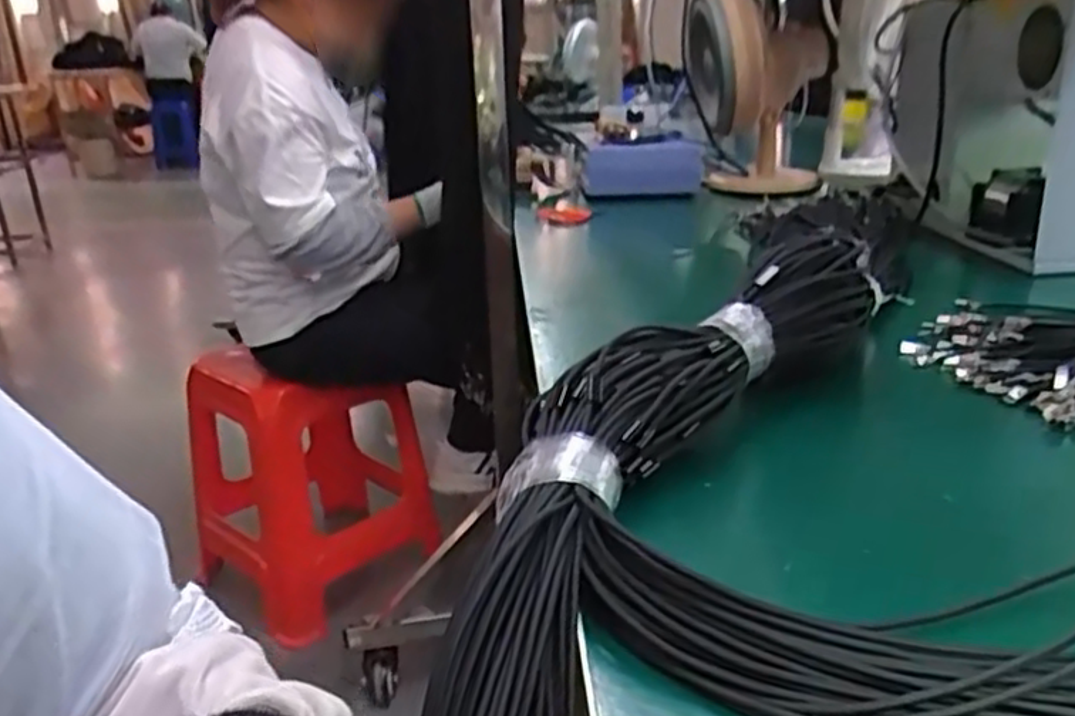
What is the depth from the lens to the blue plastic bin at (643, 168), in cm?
148.7
